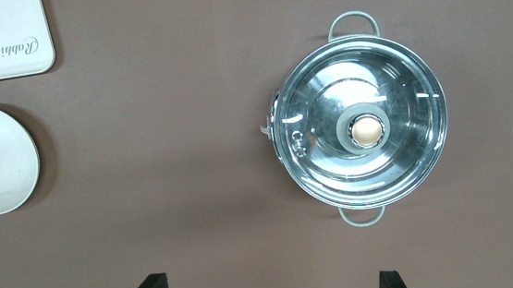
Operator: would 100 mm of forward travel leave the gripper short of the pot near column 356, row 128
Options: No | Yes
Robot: Yes
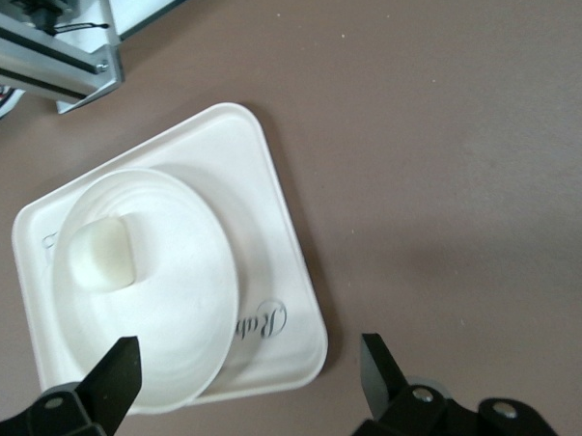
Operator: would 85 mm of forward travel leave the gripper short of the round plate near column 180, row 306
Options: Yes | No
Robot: Yes
